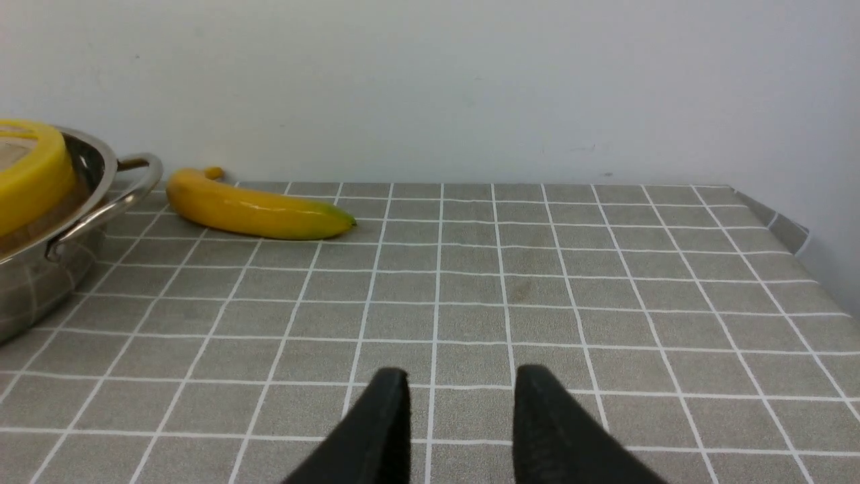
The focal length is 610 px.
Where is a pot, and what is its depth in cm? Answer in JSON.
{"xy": [43, 269], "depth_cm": 37.3}
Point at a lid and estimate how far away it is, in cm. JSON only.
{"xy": [37, 173], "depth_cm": 38.3}
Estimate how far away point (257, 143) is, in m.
0.58
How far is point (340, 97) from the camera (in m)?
0.56
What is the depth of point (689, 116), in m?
0.56
